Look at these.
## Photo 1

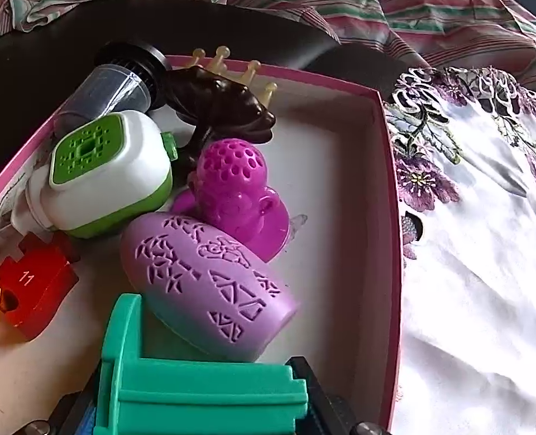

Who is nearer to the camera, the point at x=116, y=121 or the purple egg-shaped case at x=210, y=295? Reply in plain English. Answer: Checking the point at x=116, y=121 against the purple egg-shaped case at x=210, y=295, the one with less depth is the purple egg-shaped case at x=210, y=295.
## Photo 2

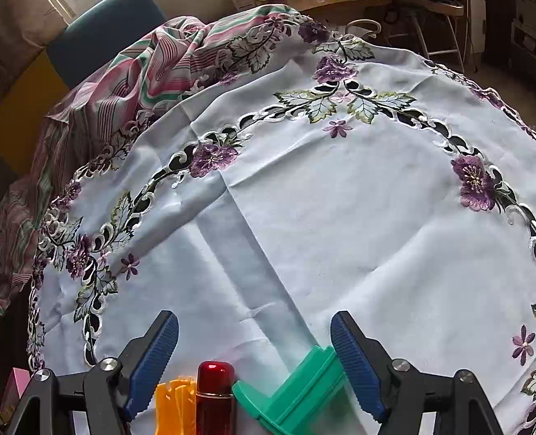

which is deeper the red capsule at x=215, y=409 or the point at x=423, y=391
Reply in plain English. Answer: When the red capsule at x=215, y=409 and the point at x=423, y=391 are compared by camera distance, the farther is the red capsule at x=215, y=409.
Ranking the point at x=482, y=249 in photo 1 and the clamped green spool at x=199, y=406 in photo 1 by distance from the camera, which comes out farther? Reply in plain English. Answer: Checking the point at x=482, y=249 in photo 1 against the clamped green spool at x=199, y=406 in photo 1, the farther from the camera turns out to be the point at x=482, y=249 in photo 1.
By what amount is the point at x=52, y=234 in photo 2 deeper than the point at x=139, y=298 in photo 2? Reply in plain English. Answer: Compared with the point at x=139, y=298 in photo 2, the point at x=52, y=234 in photo 2 is farther from the lens by 10.0 centimetres.
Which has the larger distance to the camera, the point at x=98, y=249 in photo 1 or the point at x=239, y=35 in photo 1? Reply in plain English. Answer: Of the point at x=98, y=249 in photo 1 and the point at x=239, y=35 in photo 1, the one with the larger depth is the point at x=239, y=35 in photo 1.
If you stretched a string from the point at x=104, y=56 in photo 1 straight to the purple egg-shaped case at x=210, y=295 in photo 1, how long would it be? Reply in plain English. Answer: distance from the point at x=104, y=56 in photo 1 to the purple egg-shaped case at x=210, y=295 in photo 1 is roughly 16.5 centimetres
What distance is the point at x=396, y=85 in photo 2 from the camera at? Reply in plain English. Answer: From the lens, the point at x=396, y=85 in photo 2 is about 25.7 centimetres away.
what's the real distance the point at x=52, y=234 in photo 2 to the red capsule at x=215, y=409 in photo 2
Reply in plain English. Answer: The estimated distance from the red capsule at x=215, y=409 in photo 2 to the point at x=52, y=234 in photo 2 is 39.6 centimetres.
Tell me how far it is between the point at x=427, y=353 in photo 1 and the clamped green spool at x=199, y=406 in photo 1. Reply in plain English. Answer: The point at x=427, y=353 in photo 1 and the clamped green spool at x=199, y=406 in photo 1 are 11.0 centimetres apart.
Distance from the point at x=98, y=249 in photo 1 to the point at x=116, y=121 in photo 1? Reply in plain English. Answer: The point at x=116, y=121 in photo 1 and the point at x=98, y=249 in photo 1 sit about 6.0 centimetres from each other.
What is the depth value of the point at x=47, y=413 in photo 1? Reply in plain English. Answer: Seen from the camera, the point at x=47, y=413 in photo 1 lies at a depth of 9.5 centimetres.
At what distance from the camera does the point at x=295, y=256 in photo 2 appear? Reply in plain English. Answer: Measured from the camera, the point at x=295, y=256 in photo 2 is 18.6 centimetres away.
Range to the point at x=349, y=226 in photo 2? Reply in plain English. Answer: Seen from the camera, the point at x=349, y=226 in photo 2 lies at a depth of 18.7 centimetres.
